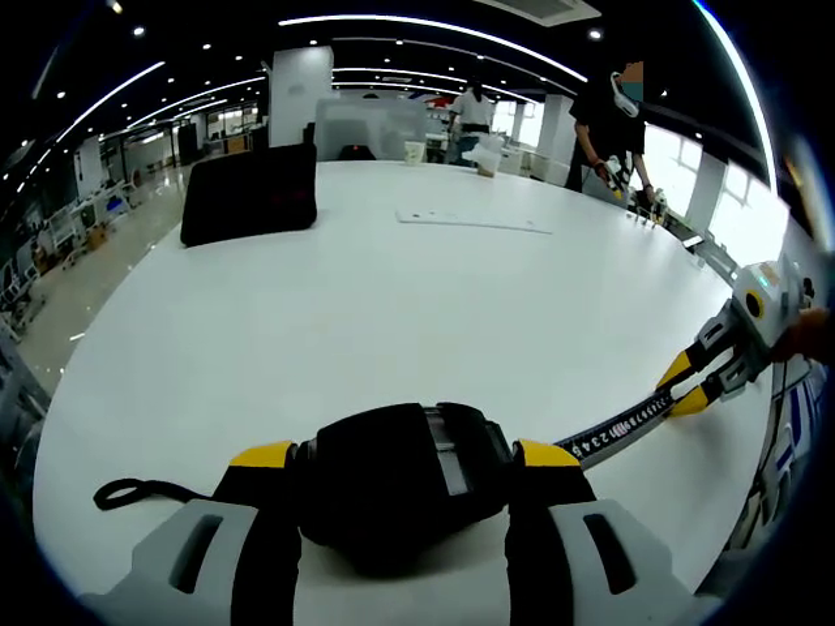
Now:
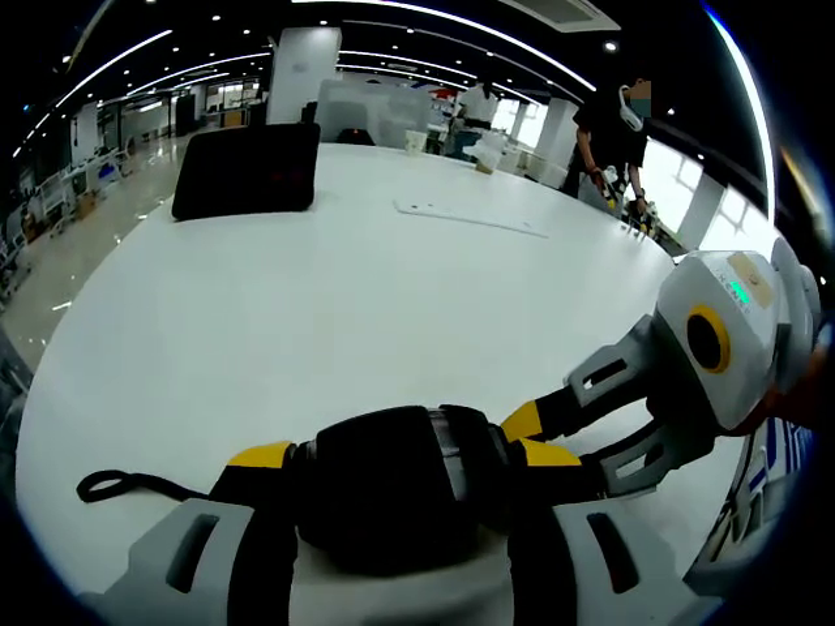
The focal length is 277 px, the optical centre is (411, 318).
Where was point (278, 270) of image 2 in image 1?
[284, 287]
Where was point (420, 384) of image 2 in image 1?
[427, 386]
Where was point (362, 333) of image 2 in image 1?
[366, 341]
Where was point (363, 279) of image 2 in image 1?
[367, 290]
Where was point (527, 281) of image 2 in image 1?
[534, 278]
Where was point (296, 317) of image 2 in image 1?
[303, 330]
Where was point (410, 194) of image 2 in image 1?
[411, 204]
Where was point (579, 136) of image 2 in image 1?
[578, 129]
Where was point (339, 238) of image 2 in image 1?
[343, 251]
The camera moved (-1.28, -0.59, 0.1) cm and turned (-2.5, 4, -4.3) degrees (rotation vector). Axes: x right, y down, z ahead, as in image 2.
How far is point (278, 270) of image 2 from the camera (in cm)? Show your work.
Same point in image 1: (284, 287)
Lens distortion: too large to triangulate
Estimated depth: about 25.2 cm
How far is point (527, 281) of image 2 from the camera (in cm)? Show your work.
Same point in image 1: (534, 278)
Lens distortion: too large to triangulate
Estimated depth: about 33.8 cm
